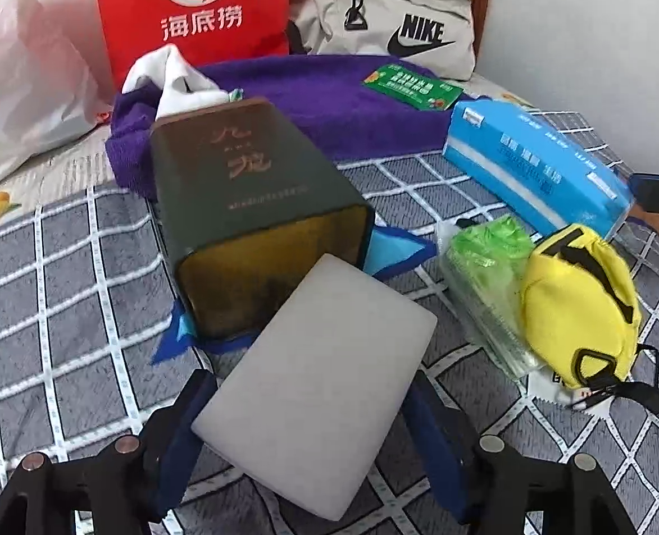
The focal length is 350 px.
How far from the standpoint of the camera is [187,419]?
3.35 inches

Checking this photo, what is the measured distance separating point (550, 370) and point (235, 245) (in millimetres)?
162

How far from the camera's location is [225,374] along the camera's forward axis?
5.48 inches

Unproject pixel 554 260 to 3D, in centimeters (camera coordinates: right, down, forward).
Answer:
(9.2, -0.4, 11.9)

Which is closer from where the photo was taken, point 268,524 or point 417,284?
point 268,524

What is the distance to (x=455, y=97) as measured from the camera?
1.089 ft

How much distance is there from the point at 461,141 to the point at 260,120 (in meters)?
0.17

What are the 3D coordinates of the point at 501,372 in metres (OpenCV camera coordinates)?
(0.084, 0.050, 0.147)

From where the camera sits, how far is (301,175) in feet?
0.44

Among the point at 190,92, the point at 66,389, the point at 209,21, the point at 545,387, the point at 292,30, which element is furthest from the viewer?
the point at 292,30

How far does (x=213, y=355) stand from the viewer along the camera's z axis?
144 millimetres

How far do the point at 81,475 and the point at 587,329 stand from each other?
6.70 inches

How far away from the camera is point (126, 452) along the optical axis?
0.214 feet

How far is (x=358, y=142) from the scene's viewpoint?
248mm

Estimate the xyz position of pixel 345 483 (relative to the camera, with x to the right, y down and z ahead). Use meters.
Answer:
(0.005, 0.058, 0.080)

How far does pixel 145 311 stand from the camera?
15.3 centimetres

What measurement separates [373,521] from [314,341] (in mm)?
74

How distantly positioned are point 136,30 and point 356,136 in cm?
28.8

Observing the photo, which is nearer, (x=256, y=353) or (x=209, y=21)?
(x=256, y=353)

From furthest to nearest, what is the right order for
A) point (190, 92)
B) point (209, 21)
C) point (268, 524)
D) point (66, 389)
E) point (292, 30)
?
point (292, 30) > point (209, 21) > point (190, 92) > point (66, 389) > point (268, 524)

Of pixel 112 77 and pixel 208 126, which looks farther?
pixel 112 77

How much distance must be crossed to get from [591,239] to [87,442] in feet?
0.92

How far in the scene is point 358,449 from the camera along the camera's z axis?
86mm
